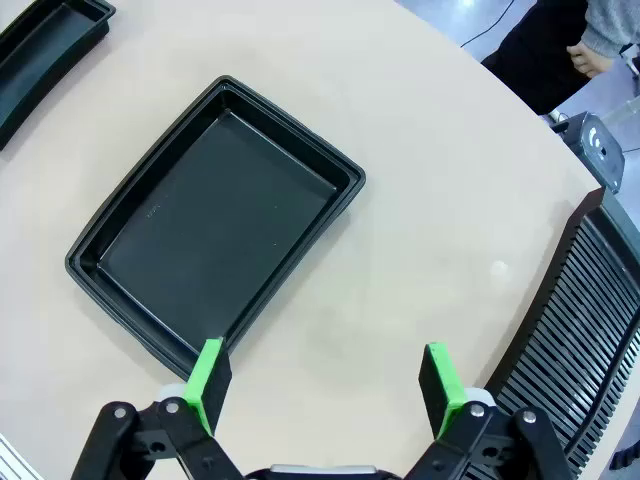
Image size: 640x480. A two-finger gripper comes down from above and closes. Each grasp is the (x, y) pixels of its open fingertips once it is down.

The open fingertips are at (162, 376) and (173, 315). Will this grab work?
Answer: Yes

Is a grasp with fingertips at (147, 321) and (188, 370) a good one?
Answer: No

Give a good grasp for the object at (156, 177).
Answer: [[140, 141], [197, 177]]

